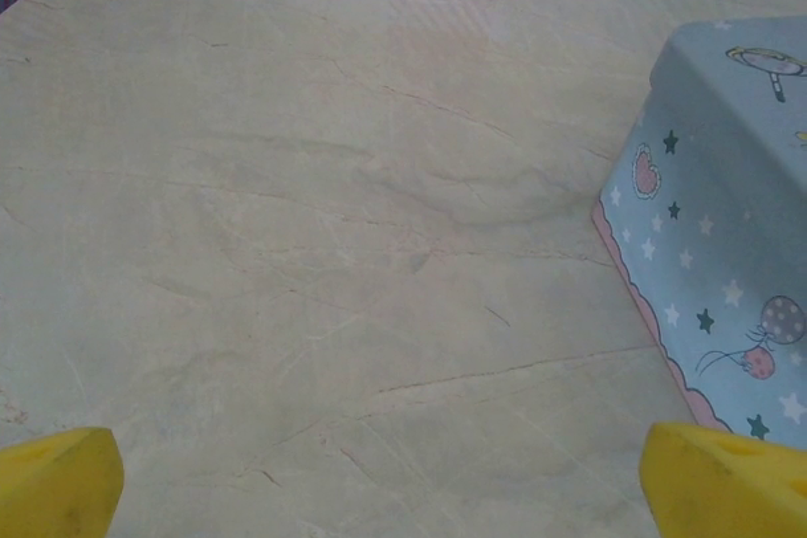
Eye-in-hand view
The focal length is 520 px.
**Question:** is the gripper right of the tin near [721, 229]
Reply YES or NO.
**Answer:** NO

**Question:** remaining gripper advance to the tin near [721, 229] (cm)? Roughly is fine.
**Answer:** The tin near [721, 229]: 6cm.

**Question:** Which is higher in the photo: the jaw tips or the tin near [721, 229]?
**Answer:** The tin near [721, 229] is higher in the photo.

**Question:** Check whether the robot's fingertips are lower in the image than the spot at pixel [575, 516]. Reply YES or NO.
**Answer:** NO.

